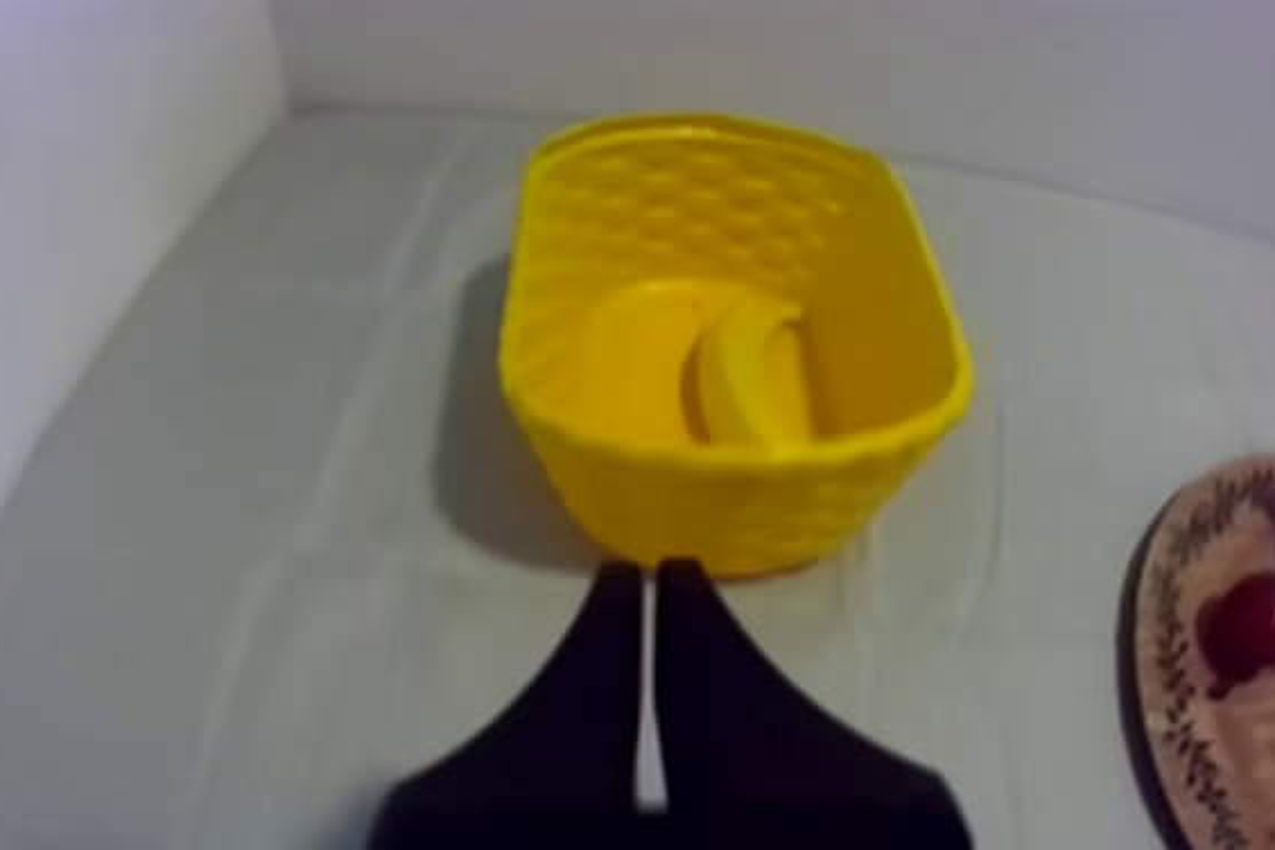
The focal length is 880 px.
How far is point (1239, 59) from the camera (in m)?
0.504
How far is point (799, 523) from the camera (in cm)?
35.9
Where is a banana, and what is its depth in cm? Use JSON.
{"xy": [756, 380], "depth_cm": 48.4}
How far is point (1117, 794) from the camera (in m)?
0.329
